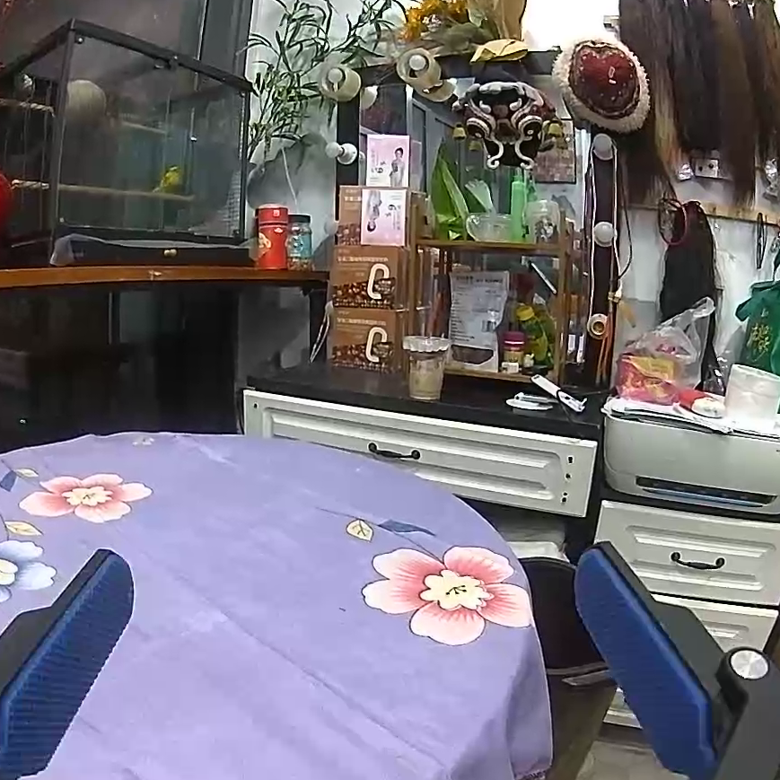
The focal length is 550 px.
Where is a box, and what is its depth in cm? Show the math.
Location: (370, 275)
Edges: (370, 308), (372, 246)
Apparent size = √((372 - 370)² + (308 - 246)²) = 62 px
Real size ≈ 15.6 cm
Distance from the camera = focal length · real size / apparent size = 550 · 15.6 / 62 = 138.4 cm
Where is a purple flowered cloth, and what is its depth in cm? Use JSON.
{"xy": [315, 720], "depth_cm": 29.8}
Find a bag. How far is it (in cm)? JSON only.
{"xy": [774, 311], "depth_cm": 93.2}
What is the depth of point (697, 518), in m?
0.839
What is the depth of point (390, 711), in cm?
31.0
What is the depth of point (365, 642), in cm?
38.5
